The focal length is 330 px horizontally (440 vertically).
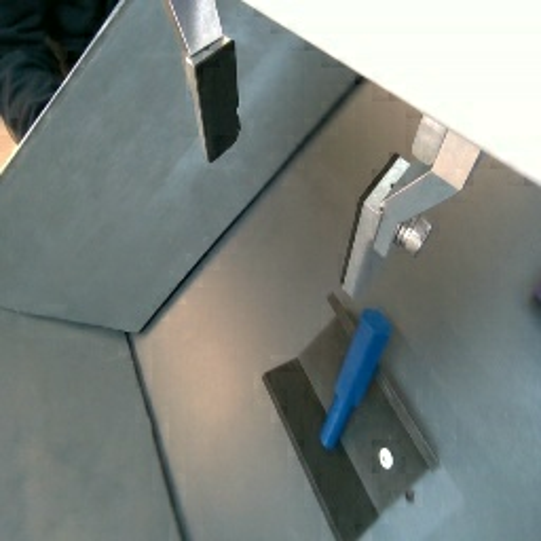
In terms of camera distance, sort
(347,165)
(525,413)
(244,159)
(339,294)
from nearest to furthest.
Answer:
(525,413) → (339,294) → (347,165) → (244,159)

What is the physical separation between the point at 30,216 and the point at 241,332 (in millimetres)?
272

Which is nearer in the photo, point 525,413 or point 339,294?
point 525,413

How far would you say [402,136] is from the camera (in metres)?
0.34

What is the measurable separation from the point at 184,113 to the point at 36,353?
0.895 feet

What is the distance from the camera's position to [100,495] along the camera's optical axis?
1.074ft

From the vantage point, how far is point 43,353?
38.6cm

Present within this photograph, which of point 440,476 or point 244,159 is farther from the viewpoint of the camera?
point 244,159

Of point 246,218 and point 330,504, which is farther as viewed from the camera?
point 246,218

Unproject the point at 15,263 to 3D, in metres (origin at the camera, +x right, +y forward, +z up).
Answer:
(-0.302, 0.396, 0.006)

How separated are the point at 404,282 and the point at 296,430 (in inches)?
5.49

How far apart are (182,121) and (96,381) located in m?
0.25

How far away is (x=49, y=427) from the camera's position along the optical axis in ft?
1.14

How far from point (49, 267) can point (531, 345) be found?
0.49 meters

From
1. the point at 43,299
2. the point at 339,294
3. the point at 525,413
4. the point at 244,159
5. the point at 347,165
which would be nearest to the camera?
the point at 525,413

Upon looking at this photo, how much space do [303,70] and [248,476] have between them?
0.33 m

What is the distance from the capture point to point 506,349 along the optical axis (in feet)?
0.84

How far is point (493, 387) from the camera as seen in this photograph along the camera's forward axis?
0.834 ft

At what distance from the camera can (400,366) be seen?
0.938ft

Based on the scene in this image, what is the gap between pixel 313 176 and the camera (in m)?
0.37

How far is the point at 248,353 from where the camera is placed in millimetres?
351

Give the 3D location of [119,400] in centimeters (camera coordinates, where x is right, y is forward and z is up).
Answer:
(-16.9, 38.1, -11.4)

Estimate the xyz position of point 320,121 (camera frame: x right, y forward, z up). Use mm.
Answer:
(64, 378, 128)
